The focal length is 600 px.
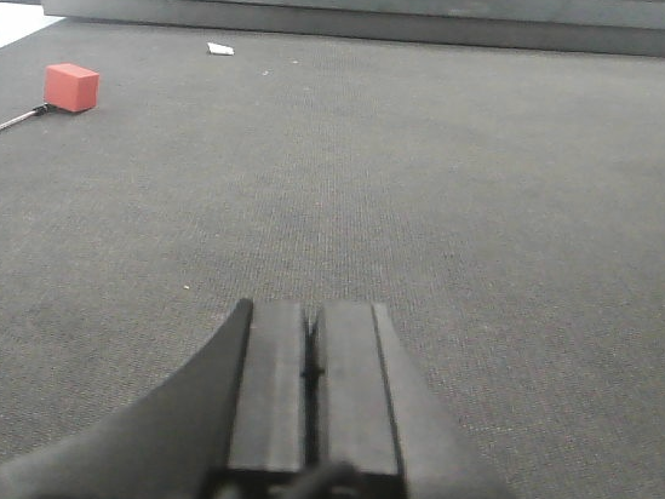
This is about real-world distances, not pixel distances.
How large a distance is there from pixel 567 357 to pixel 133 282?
239 mm

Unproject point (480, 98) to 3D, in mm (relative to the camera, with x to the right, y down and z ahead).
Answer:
(178, -182, 726)

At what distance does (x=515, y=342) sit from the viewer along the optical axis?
13.04 inches

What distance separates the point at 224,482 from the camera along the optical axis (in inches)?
2.81

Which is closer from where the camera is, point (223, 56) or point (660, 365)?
point (660, 365)

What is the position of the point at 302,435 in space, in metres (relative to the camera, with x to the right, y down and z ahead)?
(-0.004, 0.025, 0.081)

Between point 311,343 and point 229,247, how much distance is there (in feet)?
0.949

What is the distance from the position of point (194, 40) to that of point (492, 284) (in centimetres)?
66.3

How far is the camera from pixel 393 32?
0.946 m

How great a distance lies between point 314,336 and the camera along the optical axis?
0.105 m

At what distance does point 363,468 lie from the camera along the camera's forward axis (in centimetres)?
7.5

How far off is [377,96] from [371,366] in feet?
2.085

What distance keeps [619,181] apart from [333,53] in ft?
1.492

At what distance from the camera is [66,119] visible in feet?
1.833

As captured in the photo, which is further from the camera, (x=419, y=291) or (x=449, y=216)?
(x=449, y=216)

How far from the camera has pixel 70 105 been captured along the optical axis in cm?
56.5

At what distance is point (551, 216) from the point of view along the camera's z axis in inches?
18.46

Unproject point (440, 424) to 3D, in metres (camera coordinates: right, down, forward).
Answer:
(0.015, 0.024, 0.084)

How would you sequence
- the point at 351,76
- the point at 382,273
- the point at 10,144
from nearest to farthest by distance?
the point at 382,273 → the point at 10,144 → the point at 351,76

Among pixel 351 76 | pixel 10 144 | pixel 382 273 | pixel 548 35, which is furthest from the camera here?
pixel 548 35

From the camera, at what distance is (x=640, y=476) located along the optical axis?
0.264 m

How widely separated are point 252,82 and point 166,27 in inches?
12.36

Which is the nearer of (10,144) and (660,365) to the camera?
(660,365)
